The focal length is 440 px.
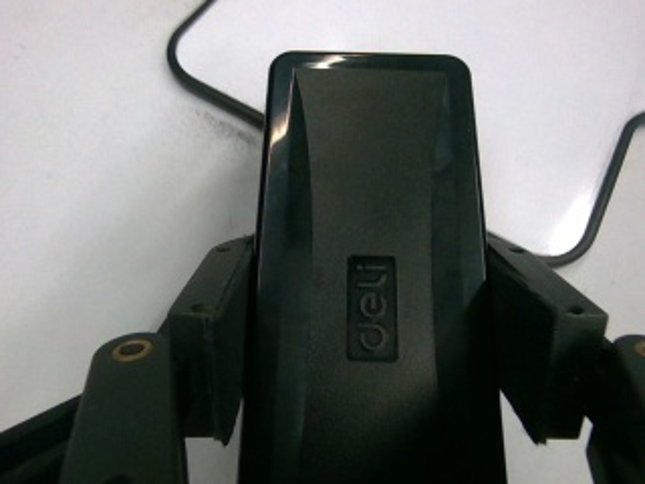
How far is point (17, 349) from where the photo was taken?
4.95 inches

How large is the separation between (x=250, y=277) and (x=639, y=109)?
0.525ft

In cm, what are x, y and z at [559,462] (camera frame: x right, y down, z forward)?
(6.4, 6.0, 11.7)

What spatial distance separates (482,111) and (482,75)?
17mm

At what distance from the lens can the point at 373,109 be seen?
0.092 meters

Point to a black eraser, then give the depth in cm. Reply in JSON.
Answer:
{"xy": [367, 263], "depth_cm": 8.2}

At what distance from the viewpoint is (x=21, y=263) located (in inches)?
5.31

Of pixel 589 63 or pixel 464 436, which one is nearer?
pixel 464 436

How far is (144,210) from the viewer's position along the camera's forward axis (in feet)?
0.465

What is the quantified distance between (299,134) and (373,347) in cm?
4.5

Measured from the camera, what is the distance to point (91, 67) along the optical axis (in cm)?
16.2

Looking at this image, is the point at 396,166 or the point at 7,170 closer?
the point at 396,166

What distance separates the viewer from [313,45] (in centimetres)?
16.5

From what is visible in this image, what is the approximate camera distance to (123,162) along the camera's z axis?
14.8 centimetres

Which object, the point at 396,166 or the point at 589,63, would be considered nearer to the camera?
the point at 396,166

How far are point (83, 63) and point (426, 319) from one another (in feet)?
0.520

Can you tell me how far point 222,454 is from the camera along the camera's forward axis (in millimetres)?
104

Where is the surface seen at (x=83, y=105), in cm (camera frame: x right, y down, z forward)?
(-8.5, -4.9, 15.6)
